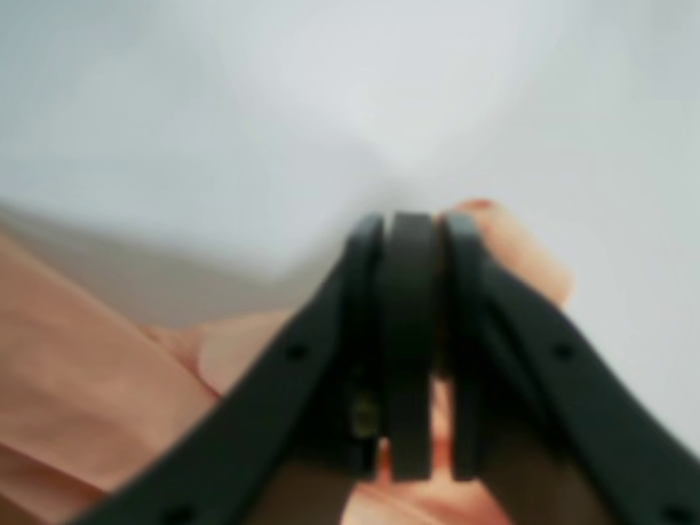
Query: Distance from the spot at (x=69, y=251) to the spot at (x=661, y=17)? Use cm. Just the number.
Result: 29.6
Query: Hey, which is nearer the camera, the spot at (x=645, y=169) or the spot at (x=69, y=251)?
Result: spot at (x=645, y=169)
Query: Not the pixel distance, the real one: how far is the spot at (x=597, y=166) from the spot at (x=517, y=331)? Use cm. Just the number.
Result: 21.0
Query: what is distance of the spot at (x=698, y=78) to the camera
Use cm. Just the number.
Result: 27.0
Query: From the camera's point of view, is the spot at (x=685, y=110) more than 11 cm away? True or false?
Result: true
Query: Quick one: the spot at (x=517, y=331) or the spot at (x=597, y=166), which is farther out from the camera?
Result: spot at (x=597, y=166)
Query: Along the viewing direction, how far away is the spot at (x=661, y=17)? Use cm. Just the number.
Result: 28.3
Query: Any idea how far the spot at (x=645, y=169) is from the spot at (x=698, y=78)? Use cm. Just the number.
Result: 5.2
